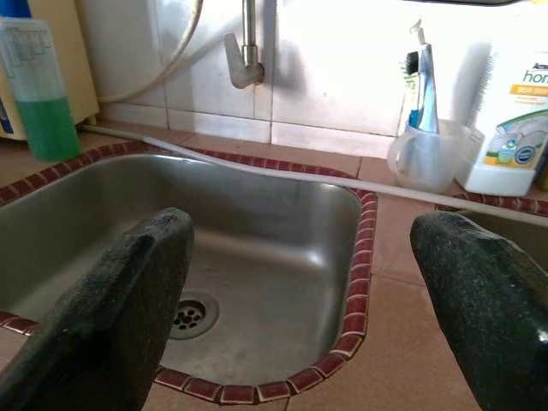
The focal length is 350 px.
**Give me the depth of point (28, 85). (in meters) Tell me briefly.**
0.408 metres, roughly.

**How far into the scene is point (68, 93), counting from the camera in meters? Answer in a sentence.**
I'd estimate 0.514 metres.

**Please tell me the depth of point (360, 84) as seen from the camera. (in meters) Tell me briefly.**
Around 0.465 metres.

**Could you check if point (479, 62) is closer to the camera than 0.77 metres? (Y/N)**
Y

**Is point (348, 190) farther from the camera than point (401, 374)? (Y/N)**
Y

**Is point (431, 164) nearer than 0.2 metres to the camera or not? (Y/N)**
N

